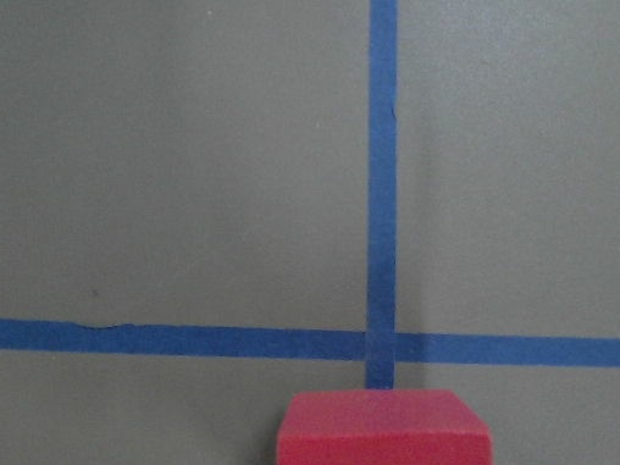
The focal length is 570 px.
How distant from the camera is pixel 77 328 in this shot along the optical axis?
0.195 m

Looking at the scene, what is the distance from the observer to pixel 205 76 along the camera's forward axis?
201mm

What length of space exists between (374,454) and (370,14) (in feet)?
0.485

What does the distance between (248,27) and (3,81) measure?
8.7 cm

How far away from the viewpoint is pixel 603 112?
0.654 feet

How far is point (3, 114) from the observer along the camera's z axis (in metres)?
0.201

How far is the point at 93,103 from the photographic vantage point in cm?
20.1

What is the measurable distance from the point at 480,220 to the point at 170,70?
12.1 cm

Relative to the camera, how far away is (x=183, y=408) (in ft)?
0.633

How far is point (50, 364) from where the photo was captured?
0.194 meters

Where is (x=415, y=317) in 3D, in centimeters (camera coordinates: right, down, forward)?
(3.6, 3.0, 19.4)

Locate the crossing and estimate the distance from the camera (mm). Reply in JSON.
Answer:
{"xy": [380, 347], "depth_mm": 194}

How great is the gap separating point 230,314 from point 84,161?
0.073 metres

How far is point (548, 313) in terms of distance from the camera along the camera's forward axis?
0.194 meters

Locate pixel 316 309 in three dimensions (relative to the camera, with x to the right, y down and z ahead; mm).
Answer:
(2, 26, 195)

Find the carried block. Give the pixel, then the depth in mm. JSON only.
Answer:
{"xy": [382, 449], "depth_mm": 136}
